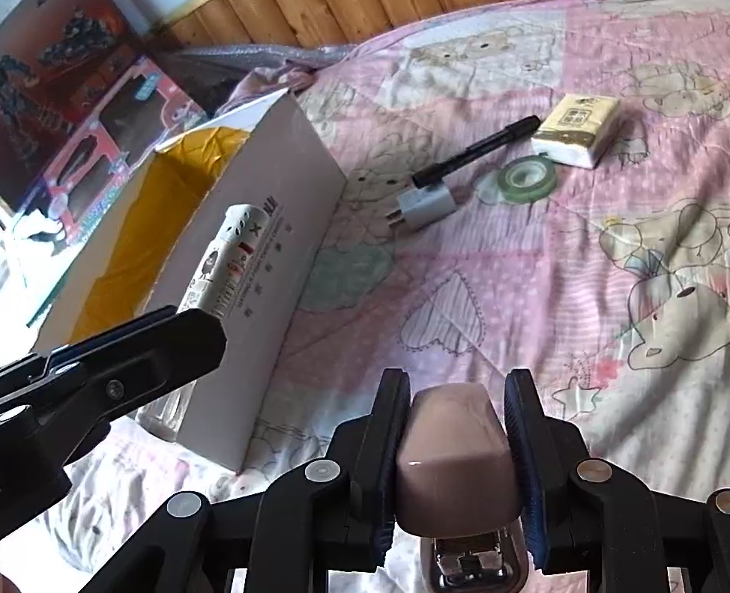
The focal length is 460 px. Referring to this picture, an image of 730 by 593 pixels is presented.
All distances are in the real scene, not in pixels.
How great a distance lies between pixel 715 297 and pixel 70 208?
2.994 ft

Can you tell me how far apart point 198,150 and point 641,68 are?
487 millimetres

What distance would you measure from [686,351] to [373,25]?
68.1cm

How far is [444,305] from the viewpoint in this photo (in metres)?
0.316

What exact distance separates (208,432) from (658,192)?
359 mm

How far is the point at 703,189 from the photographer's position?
25.3 cm

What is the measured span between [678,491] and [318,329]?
276mm

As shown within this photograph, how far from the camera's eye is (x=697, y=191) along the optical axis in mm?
255

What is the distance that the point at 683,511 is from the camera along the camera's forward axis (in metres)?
0.062

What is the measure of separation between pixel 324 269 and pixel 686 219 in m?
0.292

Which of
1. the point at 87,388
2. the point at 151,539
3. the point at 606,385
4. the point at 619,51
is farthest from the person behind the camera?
the point at 619,51

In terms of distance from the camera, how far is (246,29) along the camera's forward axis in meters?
0.741

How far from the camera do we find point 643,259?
0.251 meters

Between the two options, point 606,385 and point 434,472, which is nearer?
point 434,472

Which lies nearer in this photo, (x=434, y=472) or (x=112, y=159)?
(x=434, y=472)

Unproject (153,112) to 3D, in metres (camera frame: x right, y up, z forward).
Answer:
(-0.386, 0.308, 0.709)

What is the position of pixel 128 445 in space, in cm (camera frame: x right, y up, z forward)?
(-24.0, -14.7, 40.1)

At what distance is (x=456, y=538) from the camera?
0.085m

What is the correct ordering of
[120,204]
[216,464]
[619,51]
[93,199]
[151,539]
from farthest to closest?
[93,199] > [120,204] > [619,51] > [216,464] > [151,539]

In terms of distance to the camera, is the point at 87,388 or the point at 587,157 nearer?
the point at 87,388

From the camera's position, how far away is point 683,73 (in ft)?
1.082

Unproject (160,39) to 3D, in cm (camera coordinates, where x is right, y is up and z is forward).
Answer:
(-46.9, 53.0, 81.6)

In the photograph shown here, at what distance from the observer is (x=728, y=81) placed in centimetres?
29.3
